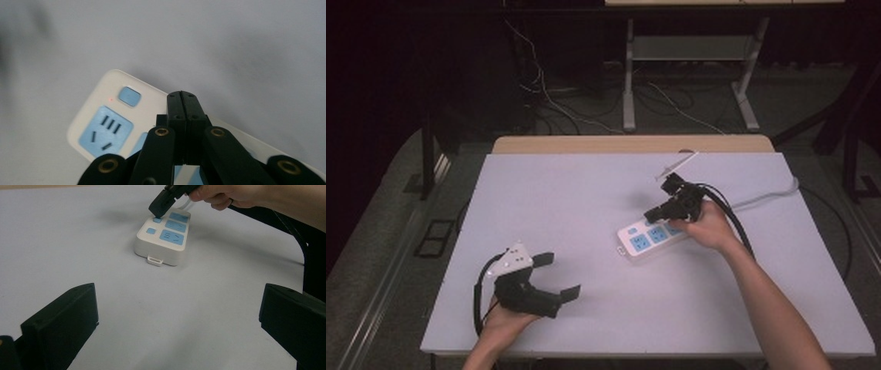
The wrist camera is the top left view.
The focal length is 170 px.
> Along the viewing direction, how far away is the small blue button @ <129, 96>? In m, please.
Approximately 0.126m.
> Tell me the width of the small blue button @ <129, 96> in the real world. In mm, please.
About 11mm.
